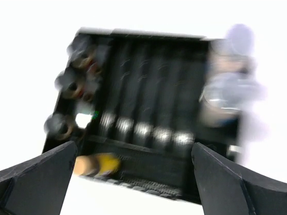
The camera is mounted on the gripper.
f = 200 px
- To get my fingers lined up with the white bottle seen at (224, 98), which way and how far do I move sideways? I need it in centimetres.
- Right by 12.1 cm
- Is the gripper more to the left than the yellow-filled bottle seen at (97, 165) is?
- No
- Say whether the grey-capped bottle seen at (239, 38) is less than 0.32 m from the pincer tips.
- Yes
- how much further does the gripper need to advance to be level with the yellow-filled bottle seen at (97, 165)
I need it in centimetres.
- 7.8 cm
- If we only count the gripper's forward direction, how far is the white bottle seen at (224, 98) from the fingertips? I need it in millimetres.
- 126 mm
